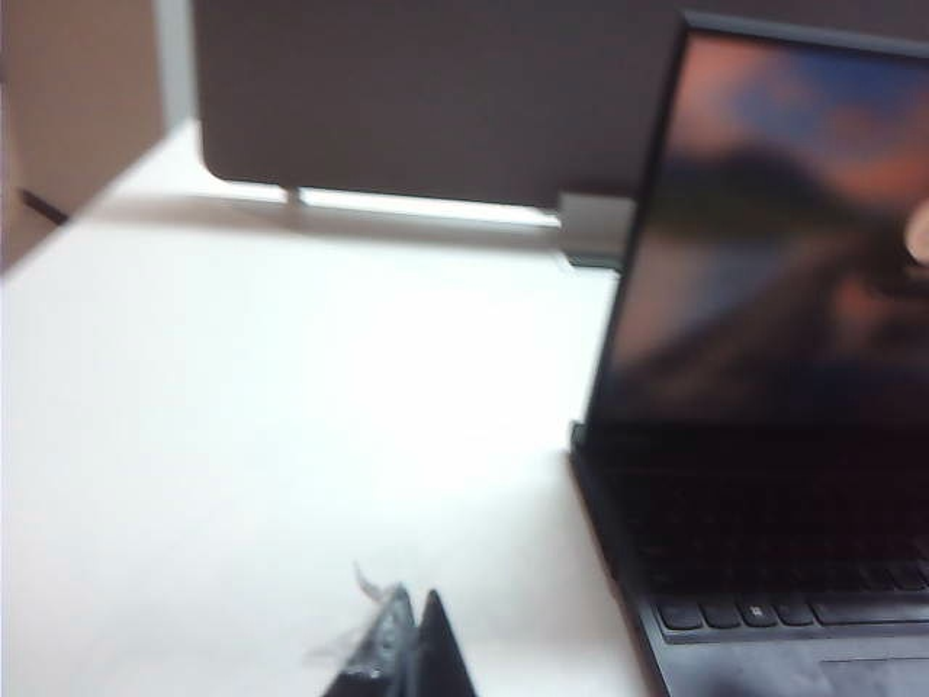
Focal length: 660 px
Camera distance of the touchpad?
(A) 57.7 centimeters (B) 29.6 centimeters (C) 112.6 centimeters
B
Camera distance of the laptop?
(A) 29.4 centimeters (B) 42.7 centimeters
B
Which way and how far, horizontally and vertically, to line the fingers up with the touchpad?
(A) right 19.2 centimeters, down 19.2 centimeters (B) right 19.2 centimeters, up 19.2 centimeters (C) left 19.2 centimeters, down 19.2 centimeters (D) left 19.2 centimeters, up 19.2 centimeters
A
